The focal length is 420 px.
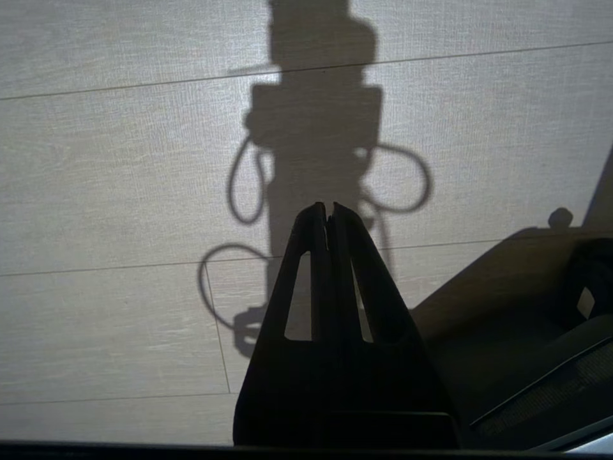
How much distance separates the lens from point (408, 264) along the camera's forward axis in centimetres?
48.6

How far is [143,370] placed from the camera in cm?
53.9

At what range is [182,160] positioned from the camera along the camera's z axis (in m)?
0.436

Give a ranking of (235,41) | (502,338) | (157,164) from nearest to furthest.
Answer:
1. (235,41)
2. (157,164)
3. (502,338)

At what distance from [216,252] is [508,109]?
0.344 metres

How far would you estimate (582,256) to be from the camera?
1.515ft

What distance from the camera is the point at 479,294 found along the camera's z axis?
0.502m

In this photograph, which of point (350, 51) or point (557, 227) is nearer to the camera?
point (350, 51)

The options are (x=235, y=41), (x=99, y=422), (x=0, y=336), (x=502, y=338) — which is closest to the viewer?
(x=235, y=41)

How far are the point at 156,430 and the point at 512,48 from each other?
641mm

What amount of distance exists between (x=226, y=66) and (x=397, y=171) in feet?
0.672

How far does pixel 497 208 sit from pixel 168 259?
37.4 centimetres

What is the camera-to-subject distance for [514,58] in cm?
40.7

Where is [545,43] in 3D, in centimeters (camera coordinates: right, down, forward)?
(22.7, -17.7, 40.3)

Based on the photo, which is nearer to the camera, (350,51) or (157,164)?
(350,51)

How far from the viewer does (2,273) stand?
48.3 centimetres

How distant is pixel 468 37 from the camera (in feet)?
1.310

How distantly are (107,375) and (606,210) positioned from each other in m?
0.638

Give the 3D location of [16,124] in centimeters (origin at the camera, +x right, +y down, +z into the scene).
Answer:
(-30.3, -11.0, 41.9)

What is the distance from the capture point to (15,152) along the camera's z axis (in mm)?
430

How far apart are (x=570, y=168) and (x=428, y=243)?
16.5 cm

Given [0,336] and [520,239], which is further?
[0,336]

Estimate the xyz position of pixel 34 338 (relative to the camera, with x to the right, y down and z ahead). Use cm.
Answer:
(-35.2, 14.0, 51.8)
